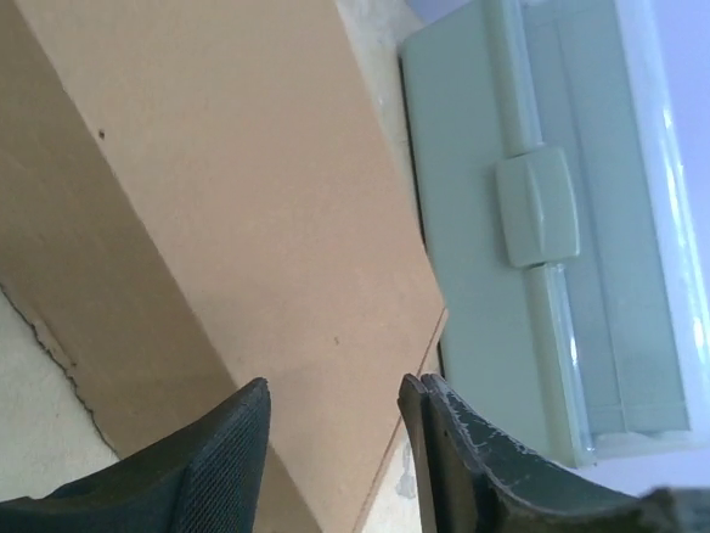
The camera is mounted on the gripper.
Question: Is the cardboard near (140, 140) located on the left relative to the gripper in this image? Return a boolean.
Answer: true

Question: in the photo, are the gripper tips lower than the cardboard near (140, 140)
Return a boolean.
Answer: True.

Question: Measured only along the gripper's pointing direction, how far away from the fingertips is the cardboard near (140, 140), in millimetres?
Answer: That'd be 45 mm.

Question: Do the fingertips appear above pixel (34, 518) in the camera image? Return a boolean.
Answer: True.

